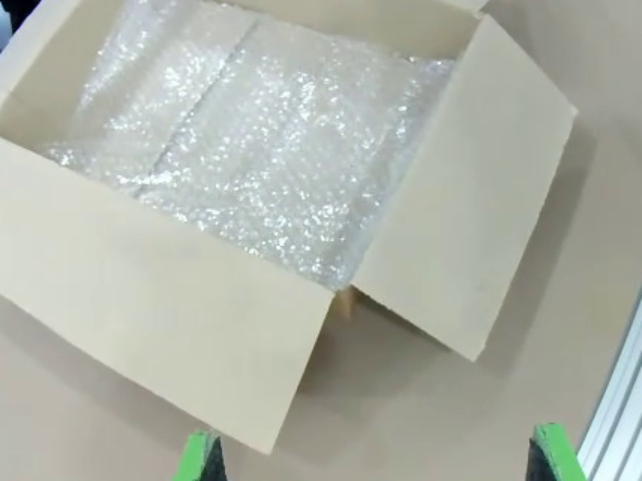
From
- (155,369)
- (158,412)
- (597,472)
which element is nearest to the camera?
(155,369)

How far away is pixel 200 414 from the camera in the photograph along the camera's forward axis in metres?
0.374

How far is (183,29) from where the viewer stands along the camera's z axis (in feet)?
1.723

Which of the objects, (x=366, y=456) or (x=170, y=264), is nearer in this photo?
(x=170, y=264)

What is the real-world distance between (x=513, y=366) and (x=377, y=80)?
0.280 metres

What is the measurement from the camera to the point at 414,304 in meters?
0.347

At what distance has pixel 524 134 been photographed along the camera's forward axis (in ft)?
1.314

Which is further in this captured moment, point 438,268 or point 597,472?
point 597,472

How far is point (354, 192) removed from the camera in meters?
0.454

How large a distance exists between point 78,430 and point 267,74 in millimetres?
367

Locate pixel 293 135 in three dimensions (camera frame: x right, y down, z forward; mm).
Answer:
(-25, -93, 478)

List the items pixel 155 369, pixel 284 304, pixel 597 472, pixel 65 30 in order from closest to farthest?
1. pixel 284 304
2. pixel 155 369
3. pixel 65 30
4. pixel 597 472

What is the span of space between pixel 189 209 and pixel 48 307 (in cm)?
14.6

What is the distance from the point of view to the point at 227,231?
17.73 inches

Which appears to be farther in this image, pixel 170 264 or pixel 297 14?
pixel 297 14

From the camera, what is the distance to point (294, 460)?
403mm

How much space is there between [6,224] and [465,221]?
373mm

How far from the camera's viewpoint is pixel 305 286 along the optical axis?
1.123 ft

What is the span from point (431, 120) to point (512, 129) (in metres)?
0.078

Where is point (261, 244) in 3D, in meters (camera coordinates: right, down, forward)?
(-0.049, 0.003, 0.445)

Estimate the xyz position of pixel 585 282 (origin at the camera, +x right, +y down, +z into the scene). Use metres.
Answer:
(0.225, 0.033, 0.425)

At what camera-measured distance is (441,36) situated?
0.446 metres

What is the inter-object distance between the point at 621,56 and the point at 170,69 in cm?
46.3
